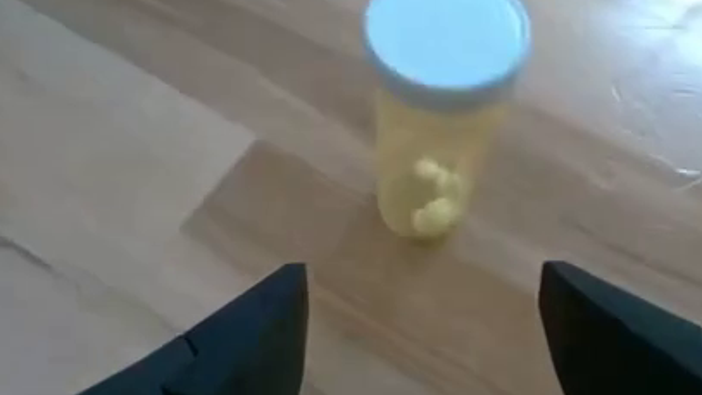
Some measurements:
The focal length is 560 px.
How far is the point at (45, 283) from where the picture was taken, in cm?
13.6 centimeters
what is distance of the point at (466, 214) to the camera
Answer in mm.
140 millimeters
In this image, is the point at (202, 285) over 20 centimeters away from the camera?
no
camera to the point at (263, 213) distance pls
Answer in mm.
142 millimeters
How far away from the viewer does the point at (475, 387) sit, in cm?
12.1 centimeters
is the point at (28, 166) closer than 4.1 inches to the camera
no
